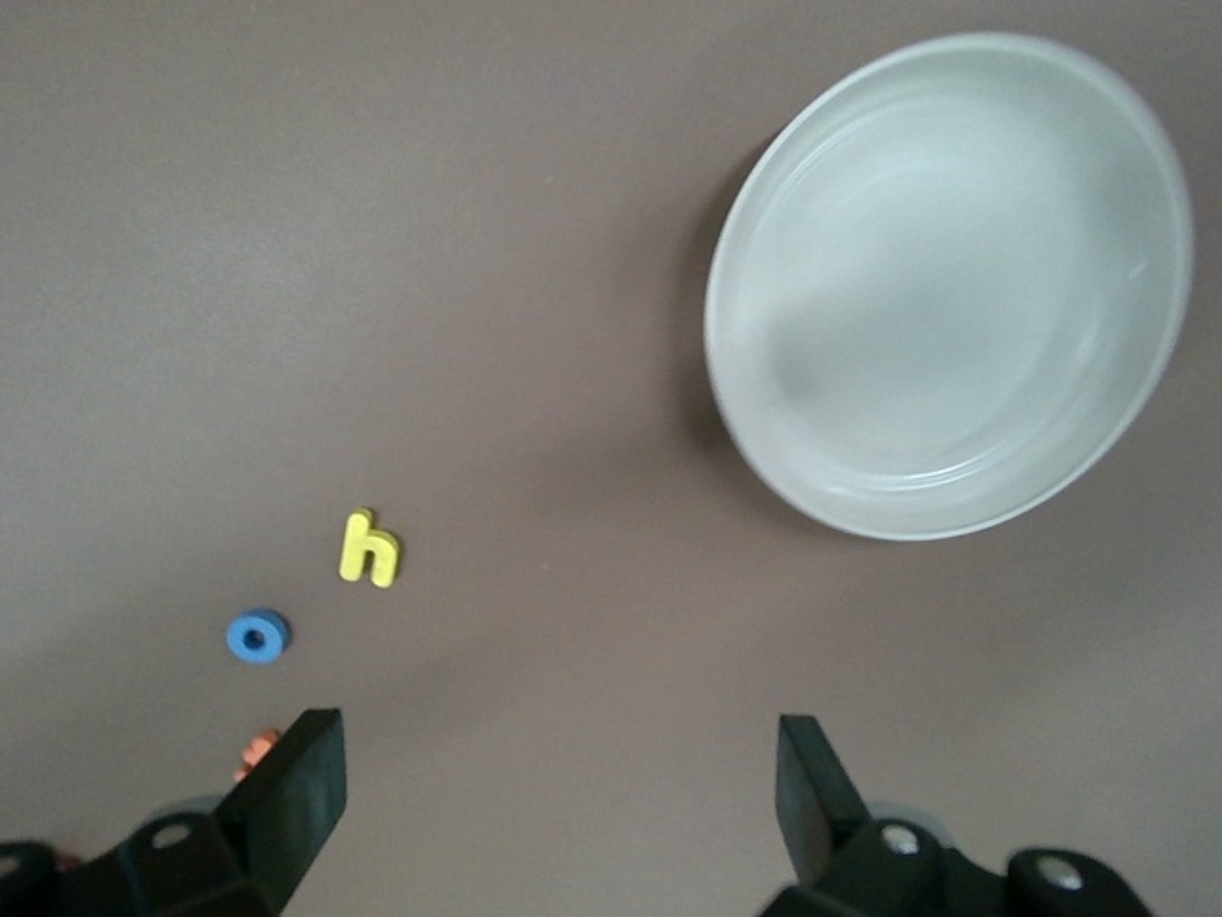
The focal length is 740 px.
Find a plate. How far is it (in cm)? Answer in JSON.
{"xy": [951, 276], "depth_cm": 31.2}
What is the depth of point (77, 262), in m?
0.294
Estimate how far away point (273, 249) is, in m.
0.296
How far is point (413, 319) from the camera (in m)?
0.308
